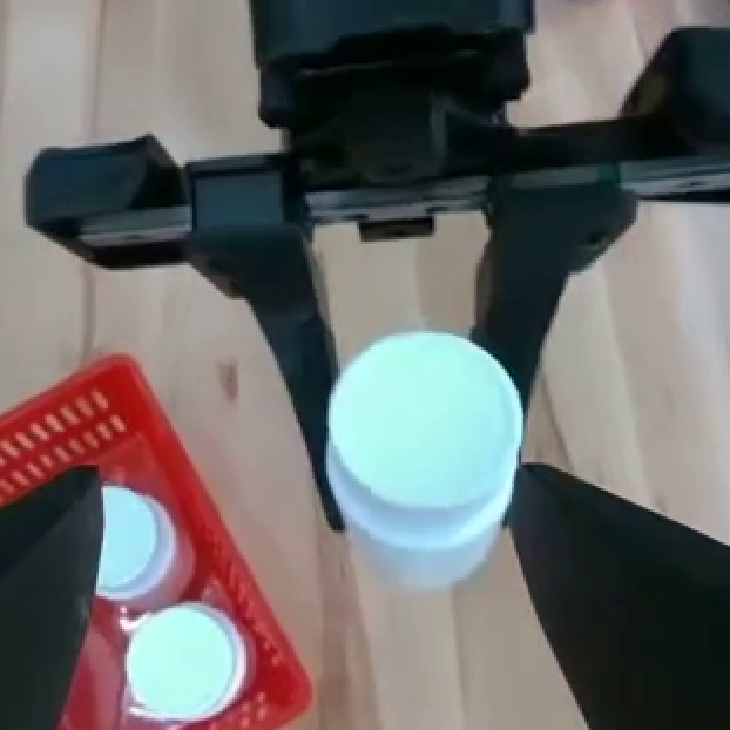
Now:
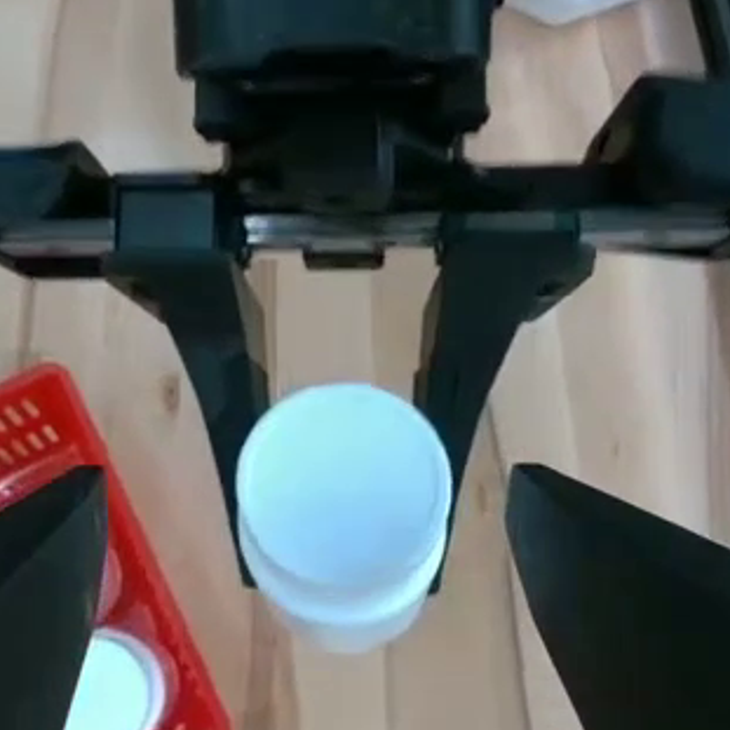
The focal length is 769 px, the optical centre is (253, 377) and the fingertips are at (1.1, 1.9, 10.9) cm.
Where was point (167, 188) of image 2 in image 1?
[237, 172]
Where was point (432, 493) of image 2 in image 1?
[503, 424]
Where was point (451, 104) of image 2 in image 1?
[498, 73]
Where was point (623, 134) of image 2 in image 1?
[656, 86]
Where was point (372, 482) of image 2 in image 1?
[446, 418]
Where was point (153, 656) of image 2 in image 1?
[233, 625]
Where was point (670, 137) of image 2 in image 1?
[702, 83]
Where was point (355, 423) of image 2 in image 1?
[431, 366]
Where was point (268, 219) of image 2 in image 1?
[328, 194]
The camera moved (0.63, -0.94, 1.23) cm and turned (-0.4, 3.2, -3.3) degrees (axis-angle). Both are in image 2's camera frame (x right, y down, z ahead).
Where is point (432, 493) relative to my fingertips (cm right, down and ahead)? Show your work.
Same point in image 1: (503, 424)
Lens distortion: small
Without the rotation = (503, 424) rotated by (0.4, -3.2, 3.3) degrees = (453, 431)
Disparity in y = 431 - 493 = -62 px
Pixels from centre = 431 - 377 = 54 px
Depth = (focal length × move down - pixels from centre × move ahead) / disparity = (769 × (-0.94) - 54 × 1.23) / (-62) = (-722.86 - 66.42) / (-62) = -789.28 / (-62) = 12.7 cm
Right of the camera = (x - centre x) × depth / focal length = (432 - 253) × 12.7 / 769 = 3.0 cm
Down from the camera = (y - centre y) × depth / focal length = (493 - 377) × 12.7 / 769 = 1.9 cm
Offset = (right, down, depth) - fingertips = (3.0, 1.9, 12.7) - (1.1, 1.9, 10.9) = (1.9, 0.0, 1.8) cm
If I closed now, would that point be between the fingertips? no
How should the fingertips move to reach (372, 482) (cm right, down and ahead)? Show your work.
Same point in image 1: (446, 418)
Lens distortion: small
Without the rotation = (446, 418) rotated by (0.4, -3.2, 3.3) degrees = (398, 422)
Disparity in y = 422 - 482 = -60 px
Pixels from centre = 422 - 377 = 45 px
Depth = (focal length × move down - pixels from centre × move ahead) / disparity = (769 × (-0.94) - 45 × 1.23) / (-60) = (-722.86 - 55.35) / (-60) = -778.21 / (-60) = 13.0 cm
Right of the camera = (x - centre x) × depth / focal length = (372 - 253) × 13.0 / 769 = 2.0 cm
Down from the camera = (y - centre y) × depth / focal length = (482 - 377) × 13.0 / 769 = 1.8 cm
Offset = (right, down, depth) - fingertips = (2.0, 1.8, 13.0) - (1.1, 1.9, 10.9) = (0.9, -0.1, 2.1) cm
If I closed now, would that point be between the fingertips? no
